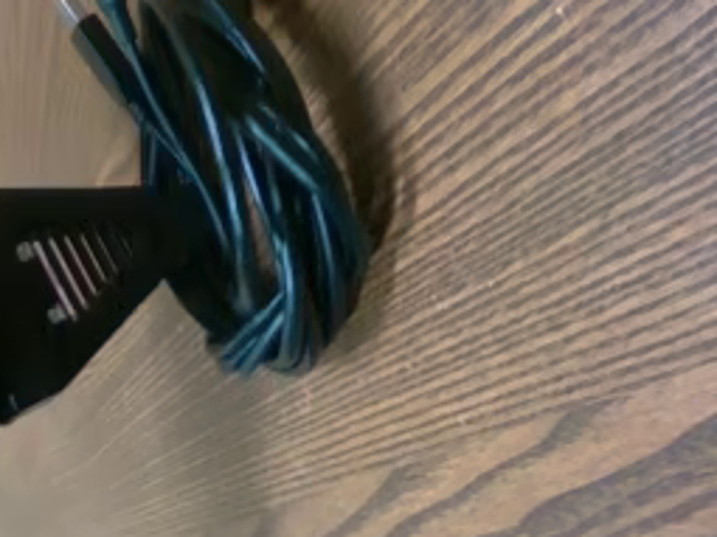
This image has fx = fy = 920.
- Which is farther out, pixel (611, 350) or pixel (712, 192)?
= pixel (611, 350)
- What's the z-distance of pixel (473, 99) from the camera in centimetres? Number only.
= 19.2
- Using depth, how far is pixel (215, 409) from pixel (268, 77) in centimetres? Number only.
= 15.7
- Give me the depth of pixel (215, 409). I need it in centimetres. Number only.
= 34.8
